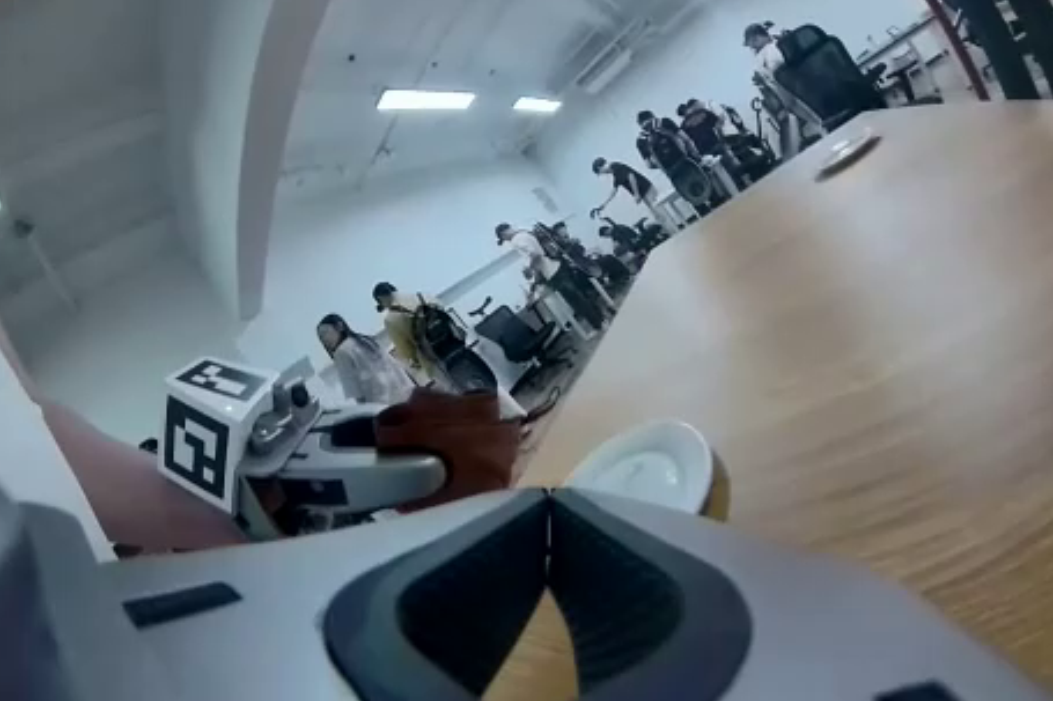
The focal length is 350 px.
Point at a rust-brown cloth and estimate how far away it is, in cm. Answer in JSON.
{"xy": [468, 431], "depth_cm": 21.6}
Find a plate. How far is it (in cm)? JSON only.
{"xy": [658, 461], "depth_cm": 25.0}
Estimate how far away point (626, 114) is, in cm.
422.3
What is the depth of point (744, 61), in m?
3.319
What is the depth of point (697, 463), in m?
0.217
